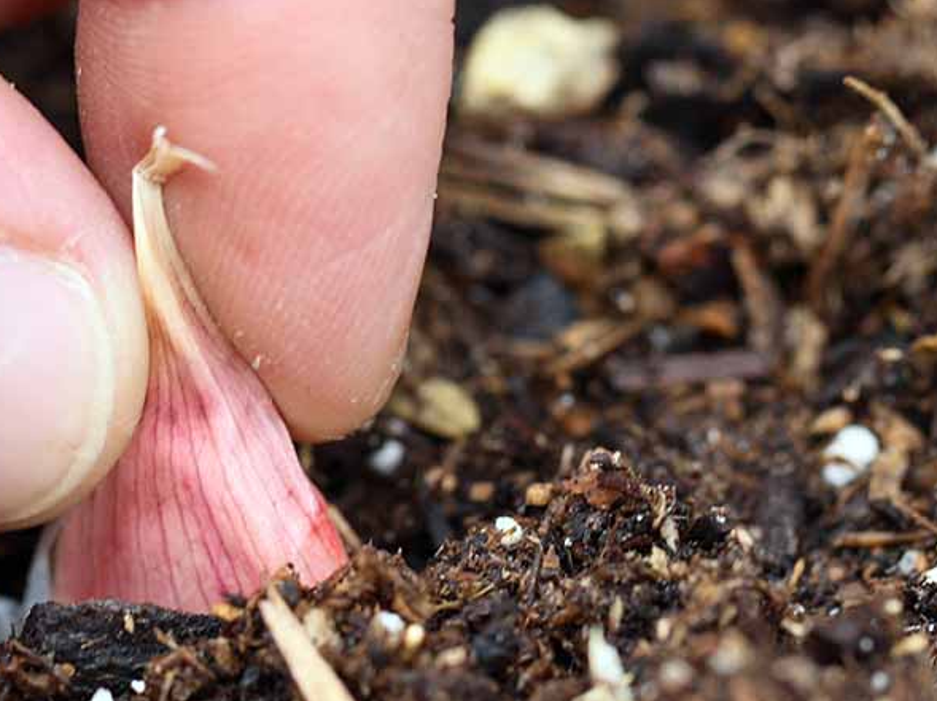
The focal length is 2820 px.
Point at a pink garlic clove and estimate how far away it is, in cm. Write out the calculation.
Pixel: (190, 453)
Opposite edges: (163, 129), (201, 606)
Apparent size = √((201 - 163)² + (606 - 129)²) = 479 px
Real size ≈ 2.4 cm
Distance from the camera = focal length × real size / apparent size = 2820 × 2.4 / 479 = 14.1 cm
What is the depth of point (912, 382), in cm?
15.1
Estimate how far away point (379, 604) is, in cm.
12.9
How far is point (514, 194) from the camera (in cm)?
16.9
